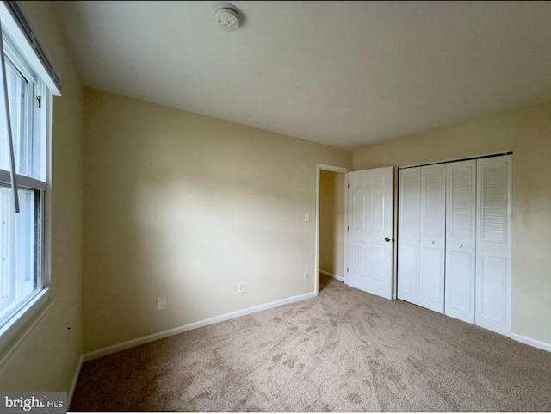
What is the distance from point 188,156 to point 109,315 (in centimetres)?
166

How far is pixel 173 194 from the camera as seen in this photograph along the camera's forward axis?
2322mm

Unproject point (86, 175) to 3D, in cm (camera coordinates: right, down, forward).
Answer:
(-162, -27, 193)

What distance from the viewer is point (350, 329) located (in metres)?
2.46

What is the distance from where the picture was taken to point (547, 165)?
84.5 inches

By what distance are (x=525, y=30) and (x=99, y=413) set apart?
3388mm

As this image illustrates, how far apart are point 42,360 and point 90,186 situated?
1.32 meters

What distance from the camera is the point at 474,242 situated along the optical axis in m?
2.61

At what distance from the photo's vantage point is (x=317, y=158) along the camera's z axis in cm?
350

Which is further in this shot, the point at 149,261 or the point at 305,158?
the point at 305,158

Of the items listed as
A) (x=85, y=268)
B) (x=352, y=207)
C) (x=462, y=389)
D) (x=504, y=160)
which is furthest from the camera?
(x=352, y=207)

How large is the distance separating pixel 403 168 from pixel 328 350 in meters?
2.64

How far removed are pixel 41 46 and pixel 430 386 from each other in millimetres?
3079

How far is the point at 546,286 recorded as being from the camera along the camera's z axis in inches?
84.5

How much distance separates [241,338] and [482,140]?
3421 mm

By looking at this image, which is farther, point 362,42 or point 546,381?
point 546,381

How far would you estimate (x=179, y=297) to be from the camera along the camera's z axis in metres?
2.36

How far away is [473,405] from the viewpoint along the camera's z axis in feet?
4.94

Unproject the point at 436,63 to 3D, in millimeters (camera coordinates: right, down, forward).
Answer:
(1122, -1005, 1575)

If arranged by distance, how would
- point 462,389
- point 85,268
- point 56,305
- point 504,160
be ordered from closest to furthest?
point 56,305 < point 462,389 < point 85,268 < point 504,160

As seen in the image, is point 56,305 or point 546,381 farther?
point 546,381

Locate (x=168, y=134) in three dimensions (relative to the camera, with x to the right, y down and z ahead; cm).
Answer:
(-109, -74, 230)

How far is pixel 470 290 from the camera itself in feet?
8.65
